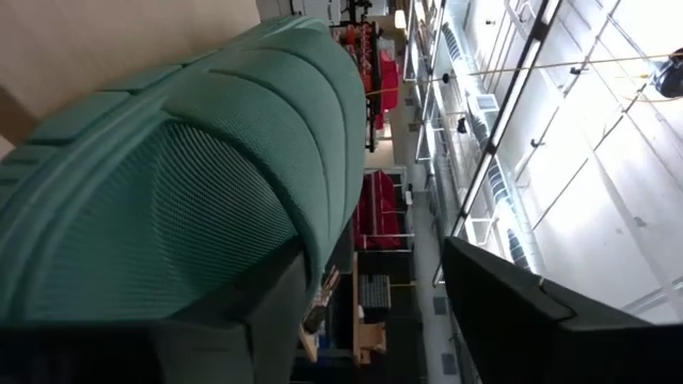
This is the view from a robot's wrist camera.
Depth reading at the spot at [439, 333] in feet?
14.4 feet
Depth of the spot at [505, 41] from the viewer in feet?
14.3 feet
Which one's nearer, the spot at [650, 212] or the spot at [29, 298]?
The spot at [29, 298]
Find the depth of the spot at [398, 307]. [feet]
14.8 feet
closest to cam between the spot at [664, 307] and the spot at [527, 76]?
The spot at [664, 307]
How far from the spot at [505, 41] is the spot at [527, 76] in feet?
5.7 feet
